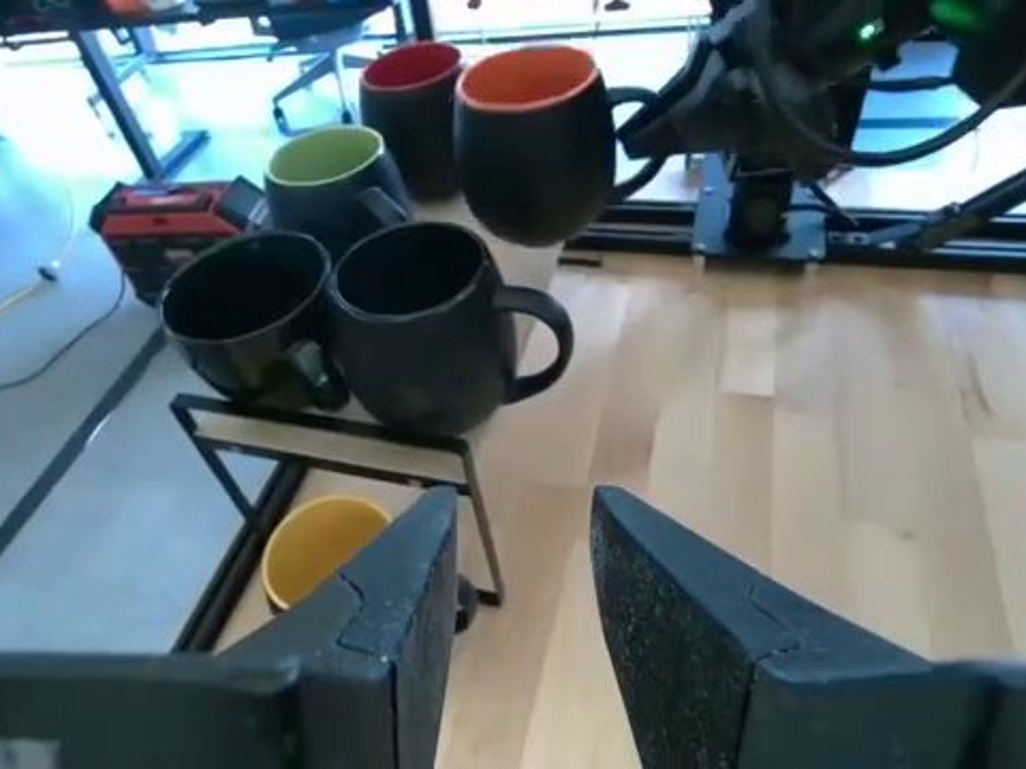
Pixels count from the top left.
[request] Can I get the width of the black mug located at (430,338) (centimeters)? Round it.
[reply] ~10 cm
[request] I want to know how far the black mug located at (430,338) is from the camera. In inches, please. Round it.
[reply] ~14 in
